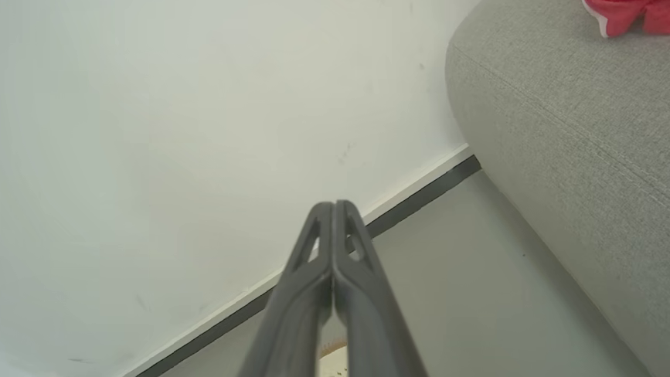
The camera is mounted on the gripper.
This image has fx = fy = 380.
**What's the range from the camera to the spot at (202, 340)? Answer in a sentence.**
The z-distance from the camera to the spot at (202, 340) is 87.7 centimetres.

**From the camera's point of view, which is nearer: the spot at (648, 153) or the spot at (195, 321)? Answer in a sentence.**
Of the spot at (648, 153) and the spot at (195, 321), nearest the camera position is the spot at (648, 153).

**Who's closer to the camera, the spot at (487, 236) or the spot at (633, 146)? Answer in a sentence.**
Looking at the spot at (487, 236) and the spot at (633, 146), what sits nearer the lens is the spot at (633, 146).

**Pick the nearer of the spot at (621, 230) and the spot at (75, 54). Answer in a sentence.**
Of the spot at (621, 230) and the spot at (75, 54), the lower depth value goes to the spot at (621, 230).

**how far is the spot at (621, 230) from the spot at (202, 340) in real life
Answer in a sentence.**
The spot at (621, 230) lies at a distance from the spot at (202, 340) of about 88.1 centimetres.

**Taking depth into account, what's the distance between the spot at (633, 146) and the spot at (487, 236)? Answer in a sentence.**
The distance from the spot at (633, 146) to the spot at (487, 236) is 42.1 centimetres.

